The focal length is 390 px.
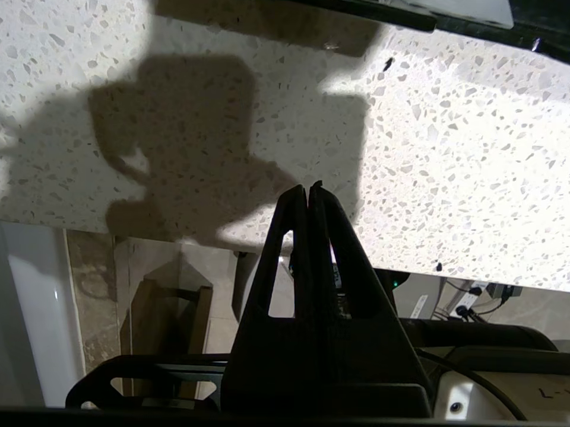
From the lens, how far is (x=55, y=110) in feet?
0.54

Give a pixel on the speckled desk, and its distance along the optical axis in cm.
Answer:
(488, 177), 19.0 cm

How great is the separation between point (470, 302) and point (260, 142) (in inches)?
54.02

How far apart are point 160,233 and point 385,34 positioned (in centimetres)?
14.1

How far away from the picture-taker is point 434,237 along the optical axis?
0.680 ft

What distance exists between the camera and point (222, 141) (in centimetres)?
17.4

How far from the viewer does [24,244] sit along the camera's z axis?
1.544 ft

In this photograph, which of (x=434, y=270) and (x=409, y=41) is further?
(x=434, y=270)

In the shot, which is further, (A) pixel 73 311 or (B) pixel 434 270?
(A) pixel 73 311

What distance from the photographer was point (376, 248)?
0.686ft

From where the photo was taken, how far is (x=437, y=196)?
0.20 m

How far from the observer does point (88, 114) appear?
166 millimetres

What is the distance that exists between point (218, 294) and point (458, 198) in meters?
1.23

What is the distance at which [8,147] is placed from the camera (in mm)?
174

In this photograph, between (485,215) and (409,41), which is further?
(485,215)

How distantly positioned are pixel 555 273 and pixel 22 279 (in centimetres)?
58.3

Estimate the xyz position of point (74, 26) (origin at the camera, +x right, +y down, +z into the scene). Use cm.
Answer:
(-8.3, -7.4, 14.9)

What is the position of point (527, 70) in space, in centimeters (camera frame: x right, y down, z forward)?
(10.3, -6.1, 16.6)
